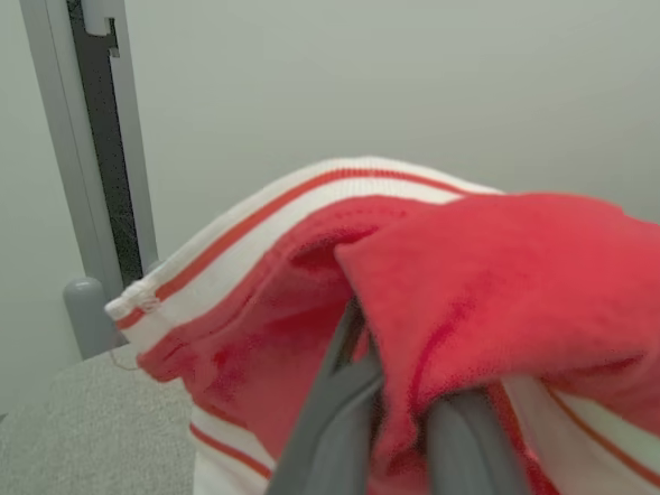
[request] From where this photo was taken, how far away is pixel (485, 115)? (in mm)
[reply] 688 millimetres
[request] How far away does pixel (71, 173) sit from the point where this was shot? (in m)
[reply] 0.550 metres
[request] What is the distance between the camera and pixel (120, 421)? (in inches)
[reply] 12.5 inches
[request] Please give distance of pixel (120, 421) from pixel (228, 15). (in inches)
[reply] 14.7 inches
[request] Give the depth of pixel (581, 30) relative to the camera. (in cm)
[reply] 66.7 centimetres
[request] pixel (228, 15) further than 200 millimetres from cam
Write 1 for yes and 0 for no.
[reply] 1
